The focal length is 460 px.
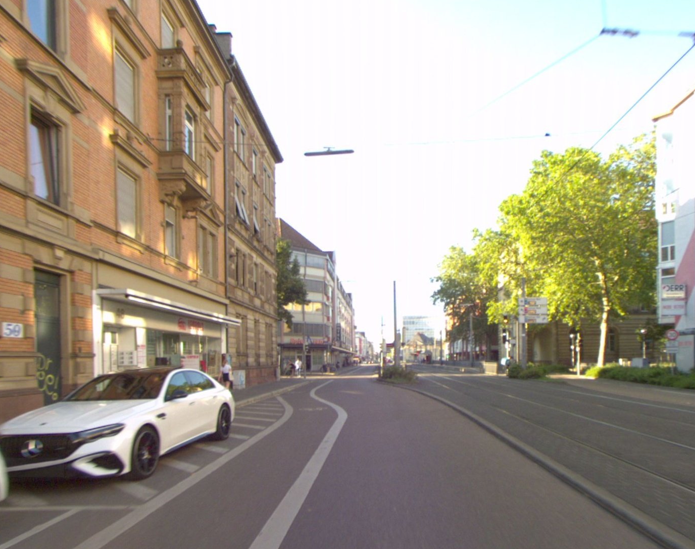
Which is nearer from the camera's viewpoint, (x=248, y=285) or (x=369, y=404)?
(x=369, y=404)

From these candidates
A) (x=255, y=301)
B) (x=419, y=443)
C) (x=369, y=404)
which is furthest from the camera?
(x=255, y=301)

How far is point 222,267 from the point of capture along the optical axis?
77.9 feet

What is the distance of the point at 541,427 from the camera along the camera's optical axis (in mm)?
9521

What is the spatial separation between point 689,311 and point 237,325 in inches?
952

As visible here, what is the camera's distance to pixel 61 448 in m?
5.26

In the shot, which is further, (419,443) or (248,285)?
(248,285)

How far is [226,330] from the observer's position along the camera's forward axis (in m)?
23.3

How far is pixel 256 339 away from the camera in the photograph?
1178 inches

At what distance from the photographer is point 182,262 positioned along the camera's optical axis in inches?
747

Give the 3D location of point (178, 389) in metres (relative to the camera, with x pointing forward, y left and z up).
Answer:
(7.92, 2.94, -2.01)

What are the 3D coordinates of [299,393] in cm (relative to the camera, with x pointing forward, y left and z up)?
(2309, 243, -613)

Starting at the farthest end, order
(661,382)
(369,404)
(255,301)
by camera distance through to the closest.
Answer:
(255,301), (661,382), (369,404)

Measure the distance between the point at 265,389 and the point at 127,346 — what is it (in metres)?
10.8

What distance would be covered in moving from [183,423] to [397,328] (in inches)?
923

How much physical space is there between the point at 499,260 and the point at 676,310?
17.4 m

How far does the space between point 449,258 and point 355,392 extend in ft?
174

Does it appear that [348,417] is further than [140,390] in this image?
Yes

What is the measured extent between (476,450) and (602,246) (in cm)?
3005

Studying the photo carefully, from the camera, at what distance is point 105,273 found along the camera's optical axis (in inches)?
541

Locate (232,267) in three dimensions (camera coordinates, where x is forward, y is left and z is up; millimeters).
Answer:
(25163, 6017, 210)

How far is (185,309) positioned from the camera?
16.7 metres

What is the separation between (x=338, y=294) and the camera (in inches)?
3049
